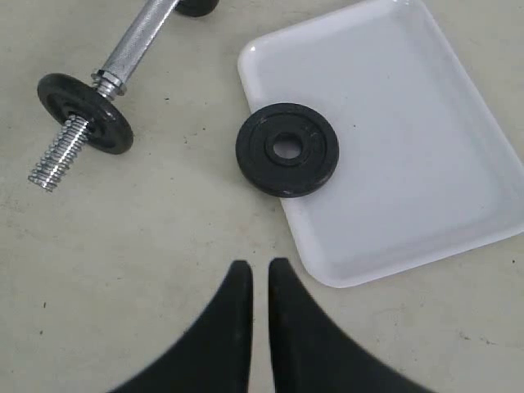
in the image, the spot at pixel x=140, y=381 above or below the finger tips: below
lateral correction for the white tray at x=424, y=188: right
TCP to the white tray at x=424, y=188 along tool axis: 0.22 m
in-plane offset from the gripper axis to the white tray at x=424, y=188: right 0.14 m and down 0.06 m
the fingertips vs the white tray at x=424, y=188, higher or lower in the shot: lower
